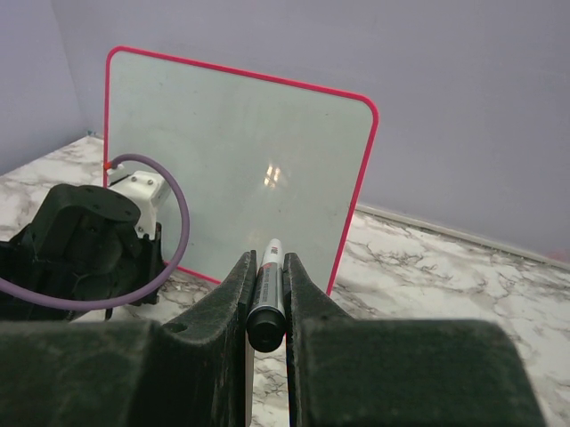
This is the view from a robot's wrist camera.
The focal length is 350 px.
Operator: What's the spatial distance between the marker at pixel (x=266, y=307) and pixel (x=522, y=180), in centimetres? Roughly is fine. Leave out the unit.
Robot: 64
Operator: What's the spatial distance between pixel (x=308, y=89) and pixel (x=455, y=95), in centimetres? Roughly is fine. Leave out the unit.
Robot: 31
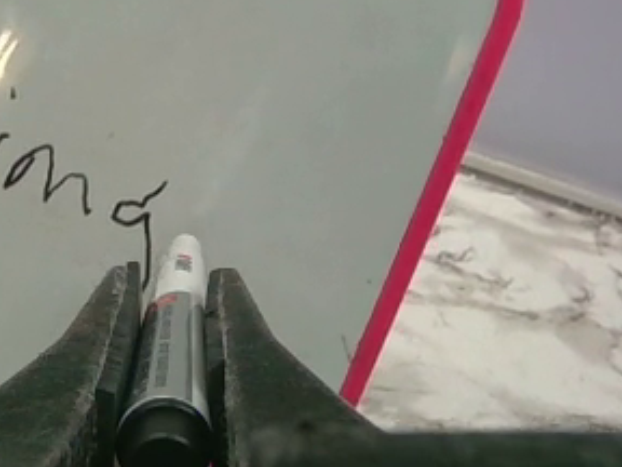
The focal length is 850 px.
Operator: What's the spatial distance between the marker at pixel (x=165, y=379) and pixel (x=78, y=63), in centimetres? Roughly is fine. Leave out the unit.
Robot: 13
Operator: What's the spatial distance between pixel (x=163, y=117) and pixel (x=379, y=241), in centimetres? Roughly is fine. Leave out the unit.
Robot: 6
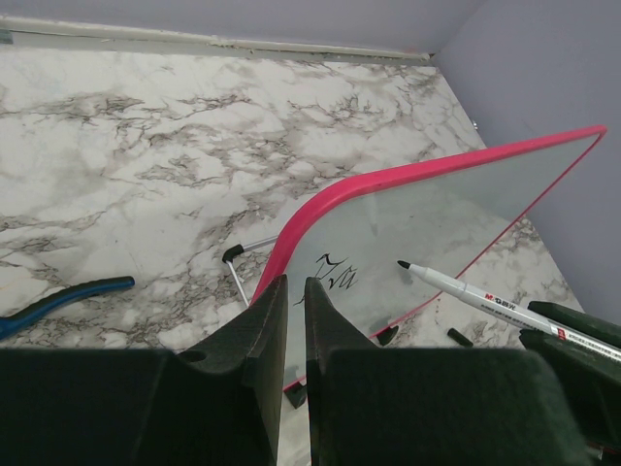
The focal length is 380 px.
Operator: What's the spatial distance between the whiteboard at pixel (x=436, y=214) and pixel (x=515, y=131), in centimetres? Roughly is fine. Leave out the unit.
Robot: 70
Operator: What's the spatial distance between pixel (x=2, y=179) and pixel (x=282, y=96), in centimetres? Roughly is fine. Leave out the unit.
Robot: 35
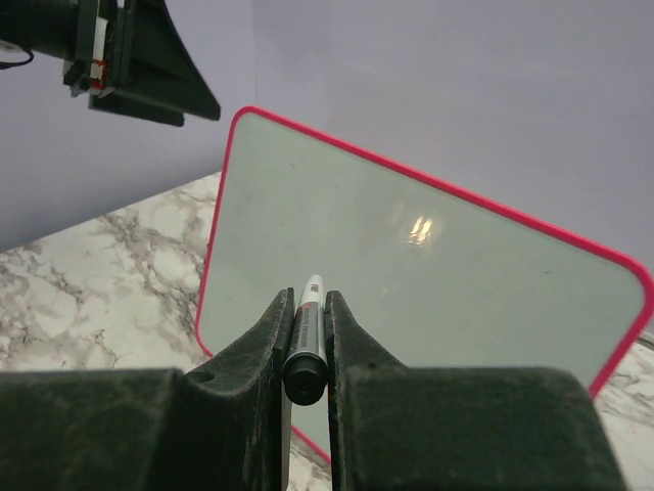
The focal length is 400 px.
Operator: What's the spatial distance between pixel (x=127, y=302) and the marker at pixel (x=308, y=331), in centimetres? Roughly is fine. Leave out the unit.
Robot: 51
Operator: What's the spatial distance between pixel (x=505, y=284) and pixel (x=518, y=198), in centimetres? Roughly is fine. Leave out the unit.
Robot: 42
